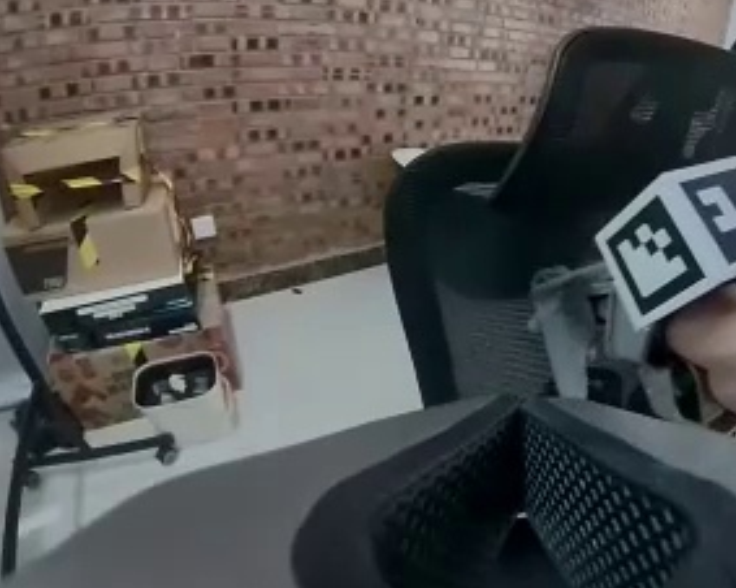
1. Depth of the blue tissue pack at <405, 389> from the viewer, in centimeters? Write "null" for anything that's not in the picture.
null
